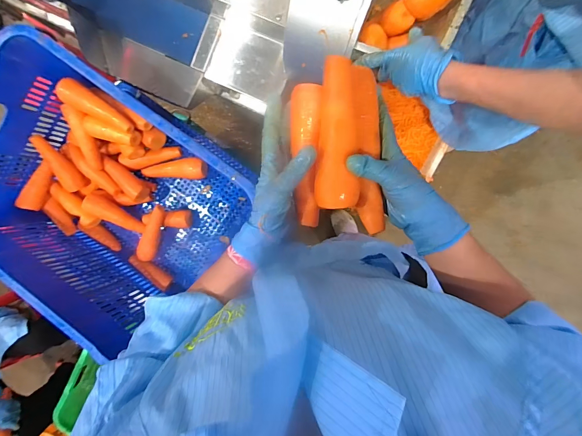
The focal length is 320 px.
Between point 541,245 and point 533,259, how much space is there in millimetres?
75

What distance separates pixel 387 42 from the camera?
55.9cm

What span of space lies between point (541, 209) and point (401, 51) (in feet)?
4.144

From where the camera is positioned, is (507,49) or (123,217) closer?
(507,49)

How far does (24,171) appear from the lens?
2.511 feet

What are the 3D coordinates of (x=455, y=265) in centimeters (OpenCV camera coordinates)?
(18.9, 5.5, 36.8)

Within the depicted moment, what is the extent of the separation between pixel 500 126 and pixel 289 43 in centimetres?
46.1

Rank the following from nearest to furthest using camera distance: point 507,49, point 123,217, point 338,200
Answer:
point 338,200
point 507,49
point 123,217

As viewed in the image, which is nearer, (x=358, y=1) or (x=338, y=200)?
(x=338, y=200)

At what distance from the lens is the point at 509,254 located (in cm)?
127.6

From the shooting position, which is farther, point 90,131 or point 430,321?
point 90,131

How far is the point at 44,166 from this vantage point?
77.2 centimetres

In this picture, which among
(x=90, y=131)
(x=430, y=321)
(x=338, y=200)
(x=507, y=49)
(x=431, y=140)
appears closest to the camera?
(x=430, y=321)

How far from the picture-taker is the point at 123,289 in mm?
786

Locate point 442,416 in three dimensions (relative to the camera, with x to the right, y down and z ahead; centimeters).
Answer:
(8.8, 11.6, 18.7)

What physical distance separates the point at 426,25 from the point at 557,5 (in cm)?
19.0

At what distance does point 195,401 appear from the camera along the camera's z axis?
234mm

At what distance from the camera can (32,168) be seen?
0.780 metres

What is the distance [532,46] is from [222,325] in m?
0.558

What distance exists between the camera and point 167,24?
722 mm

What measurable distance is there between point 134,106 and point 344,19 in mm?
385

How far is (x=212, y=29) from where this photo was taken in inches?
28.02

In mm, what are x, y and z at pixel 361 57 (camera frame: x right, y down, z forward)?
(118, -267, 534)
